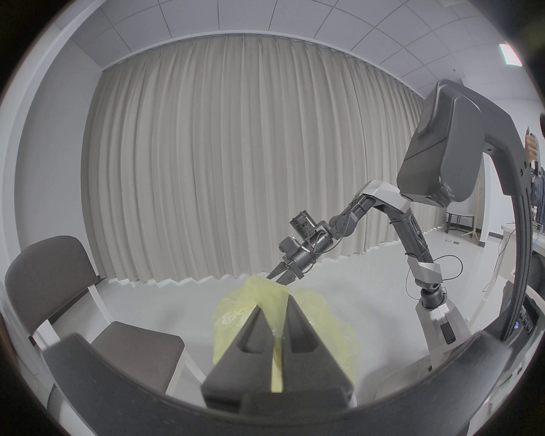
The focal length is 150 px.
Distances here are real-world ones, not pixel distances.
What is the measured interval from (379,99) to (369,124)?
0.52 m

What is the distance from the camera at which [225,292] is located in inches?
47.58

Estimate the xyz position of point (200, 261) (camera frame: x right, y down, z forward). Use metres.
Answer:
(-0.720, 0.443, 1.353)

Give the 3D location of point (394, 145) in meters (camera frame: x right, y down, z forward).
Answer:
(1.539, -0.917, 1.396)

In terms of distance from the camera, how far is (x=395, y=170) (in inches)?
57.31

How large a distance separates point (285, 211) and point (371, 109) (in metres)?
1.59

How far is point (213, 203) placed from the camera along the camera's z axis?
4.312 ft

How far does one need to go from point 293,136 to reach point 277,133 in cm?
16.2

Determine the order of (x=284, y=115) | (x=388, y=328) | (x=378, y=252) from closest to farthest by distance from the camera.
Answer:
(x=388, y=328) → (x=284, y=115) → (x=378, y=252)

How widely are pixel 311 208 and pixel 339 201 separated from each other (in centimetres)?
31.7

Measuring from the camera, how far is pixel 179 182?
46.19 inches

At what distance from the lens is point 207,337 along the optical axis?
730 millimetres

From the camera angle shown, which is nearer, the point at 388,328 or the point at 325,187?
the point at 388,328

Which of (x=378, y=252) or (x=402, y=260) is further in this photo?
(x=378, y=252)

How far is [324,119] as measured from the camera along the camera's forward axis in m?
1.26

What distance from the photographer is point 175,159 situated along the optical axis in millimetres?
1143

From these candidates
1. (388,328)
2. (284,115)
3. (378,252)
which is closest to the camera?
(388,328)

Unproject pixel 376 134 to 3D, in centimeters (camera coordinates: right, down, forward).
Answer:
(120.4, -96.3, 132.7)

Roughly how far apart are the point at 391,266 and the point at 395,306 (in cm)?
61.7

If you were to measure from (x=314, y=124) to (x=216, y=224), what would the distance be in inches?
53.91

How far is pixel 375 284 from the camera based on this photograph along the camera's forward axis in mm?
1068

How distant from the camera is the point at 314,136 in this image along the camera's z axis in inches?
50.67
